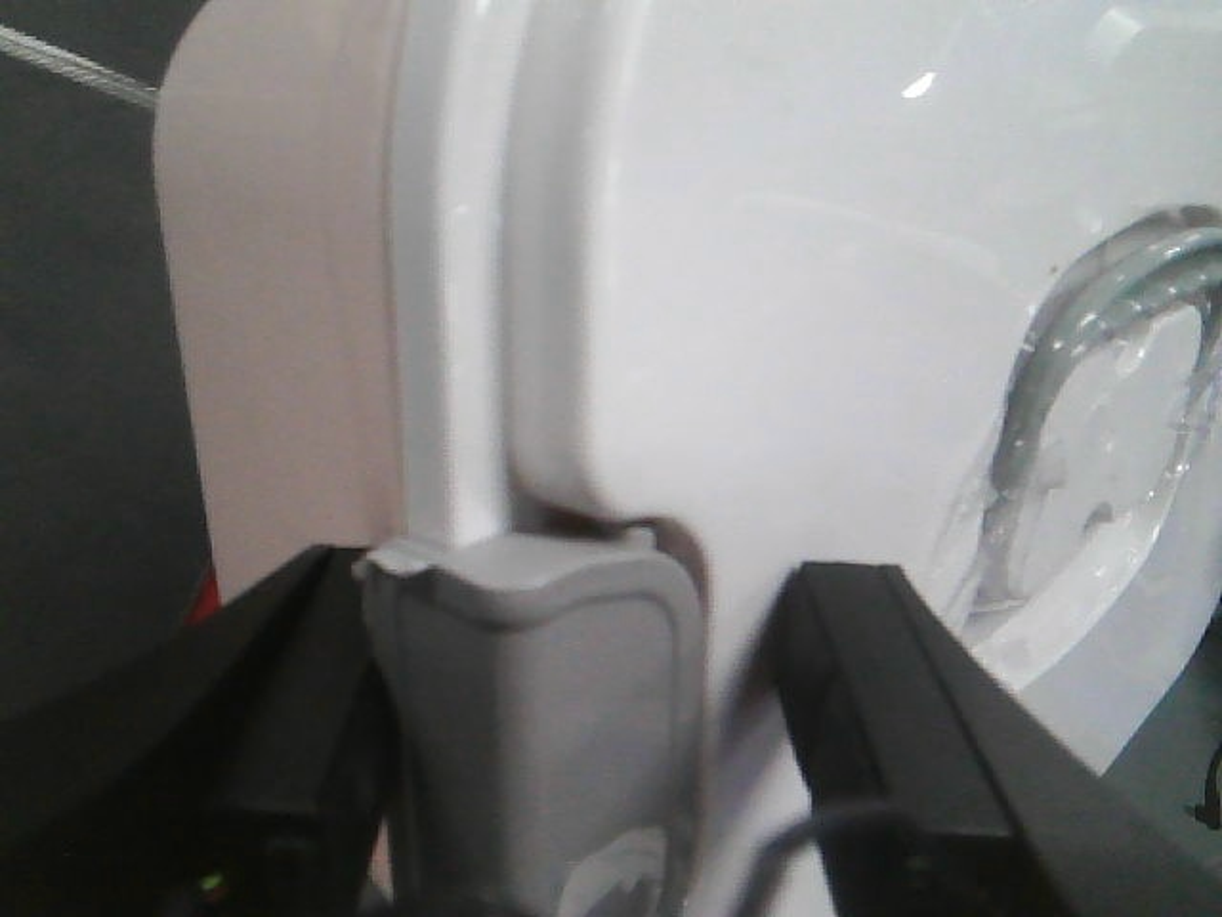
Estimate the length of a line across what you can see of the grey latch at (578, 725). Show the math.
Physical size ≈ 3.3 cm
Endpoints: (398, 725), (701, 725)
Size in the image = 701 - 398 = 303 px
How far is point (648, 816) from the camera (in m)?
0.104
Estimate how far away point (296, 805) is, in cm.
7.3
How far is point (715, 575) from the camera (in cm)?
10.4
